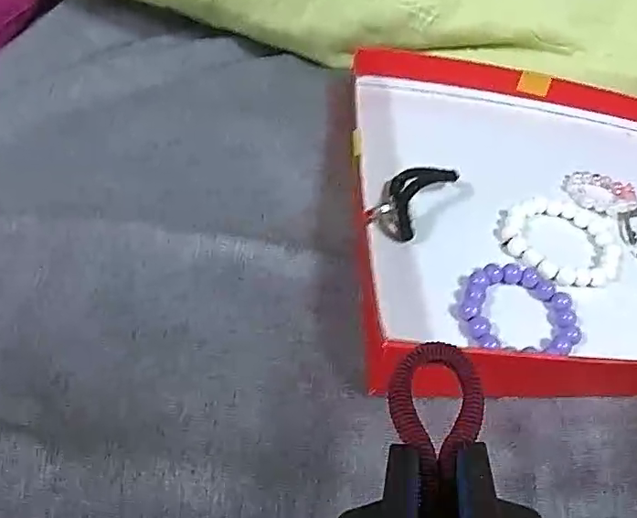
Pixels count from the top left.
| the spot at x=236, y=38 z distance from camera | 420 mm |
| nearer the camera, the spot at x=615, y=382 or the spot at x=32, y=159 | the spot at x=615, y=382 |
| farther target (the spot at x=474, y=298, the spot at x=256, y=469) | the spot at x=474, y=298 |
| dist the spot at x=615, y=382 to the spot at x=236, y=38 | 367 mm |
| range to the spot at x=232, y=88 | 371 mm |
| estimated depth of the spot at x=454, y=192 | 299 mm |
